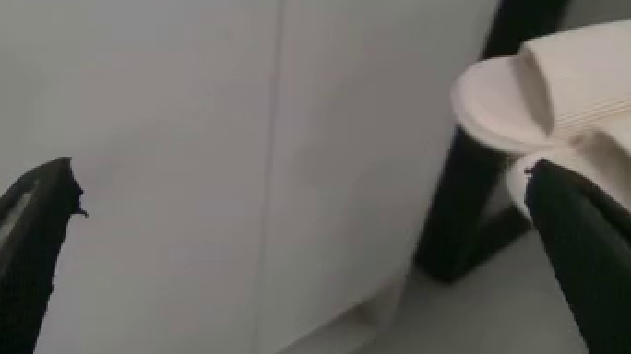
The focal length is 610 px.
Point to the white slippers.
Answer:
(628, 102)

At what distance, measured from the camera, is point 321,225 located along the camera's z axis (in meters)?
0.498

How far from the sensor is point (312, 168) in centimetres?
44.0

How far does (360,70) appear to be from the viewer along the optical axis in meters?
0.418

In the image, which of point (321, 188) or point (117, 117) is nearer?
point (117, 117)

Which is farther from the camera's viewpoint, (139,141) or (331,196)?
(331,196)

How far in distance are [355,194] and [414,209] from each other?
13.7 centimetres

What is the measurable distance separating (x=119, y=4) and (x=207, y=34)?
0.055 metres

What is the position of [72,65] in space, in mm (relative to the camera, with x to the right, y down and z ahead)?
(-106, -49, 255)

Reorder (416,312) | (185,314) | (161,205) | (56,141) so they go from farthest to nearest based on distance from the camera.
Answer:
(416,312) > (185,314) > (161,205) > (56,141)

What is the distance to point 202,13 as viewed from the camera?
29.4 centimetres

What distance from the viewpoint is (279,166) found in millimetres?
408

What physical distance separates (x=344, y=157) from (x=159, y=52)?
0.672ft

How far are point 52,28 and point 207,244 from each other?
0.635 ft

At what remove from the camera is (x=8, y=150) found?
253 mm

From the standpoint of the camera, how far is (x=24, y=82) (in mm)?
242

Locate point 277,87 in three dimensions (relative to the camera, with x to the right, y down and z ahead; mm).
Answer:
(-24, -54, 363)

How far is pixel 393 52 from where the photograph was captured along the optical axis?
43.8 centimetres
